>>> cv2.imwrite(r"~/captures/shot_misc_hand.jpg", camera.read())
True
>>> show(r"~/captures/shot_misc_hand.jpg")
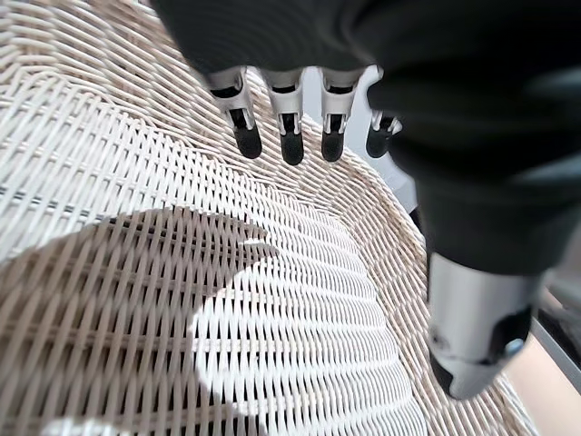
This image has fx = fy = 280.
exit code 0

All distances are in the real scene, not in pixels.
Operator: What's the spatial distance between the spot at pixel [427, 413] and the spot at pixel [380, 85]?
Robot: Approximately 0.23 meters
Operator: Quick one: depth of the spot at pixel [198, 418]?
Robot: Approximately 0.11 meters
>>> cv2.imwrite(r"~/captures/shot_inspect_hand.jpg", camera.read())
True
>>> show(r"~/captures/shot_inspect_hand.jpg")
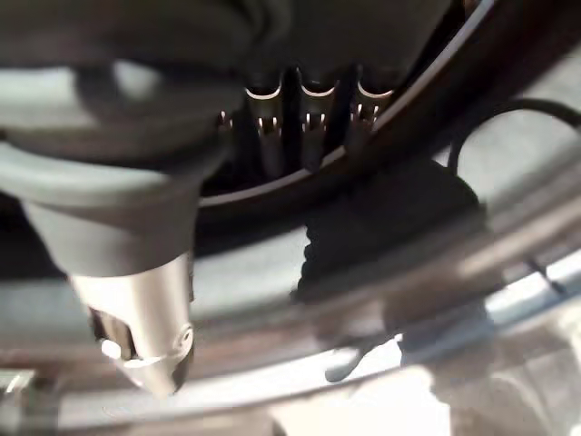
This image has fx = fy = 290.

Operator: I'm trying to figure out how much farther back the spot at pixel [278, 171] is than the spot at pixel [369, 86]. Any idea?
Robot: Approximately 0.05 meters
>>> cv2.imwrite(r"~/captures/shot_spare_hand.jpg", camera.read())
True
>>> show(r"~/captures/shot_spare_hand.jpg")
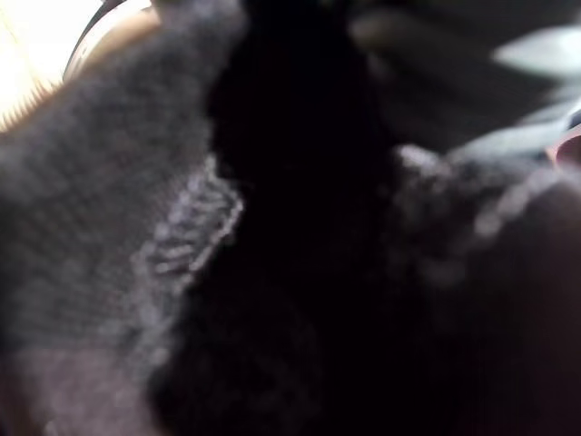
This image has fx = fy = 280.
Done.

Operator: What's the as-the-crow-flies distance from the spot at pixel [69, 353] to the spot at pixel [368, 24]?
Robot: Approximately 0.10 meters
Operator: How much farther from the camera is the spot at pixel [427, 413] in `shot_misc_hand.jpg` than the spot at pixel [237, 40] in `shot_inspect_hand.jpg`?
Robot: 0.15 meters
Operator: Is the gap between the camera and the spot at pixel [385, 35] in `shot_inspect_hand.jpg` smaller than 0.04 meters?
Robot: No
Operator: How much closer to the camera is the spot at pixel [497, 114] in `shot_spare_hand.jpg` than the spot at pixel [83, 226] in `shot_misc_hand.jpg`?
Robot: 0.05 meters
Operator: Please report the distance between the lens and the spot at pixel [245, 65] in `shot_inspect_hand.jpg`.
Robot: Approximately 0.07 meters
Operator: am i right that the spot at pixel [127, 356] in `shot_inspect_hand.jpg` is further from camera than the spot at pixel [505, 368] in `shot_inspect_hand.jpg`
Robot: No
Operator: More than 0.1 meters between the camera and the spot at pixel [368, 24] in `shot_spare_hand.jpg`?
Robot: No
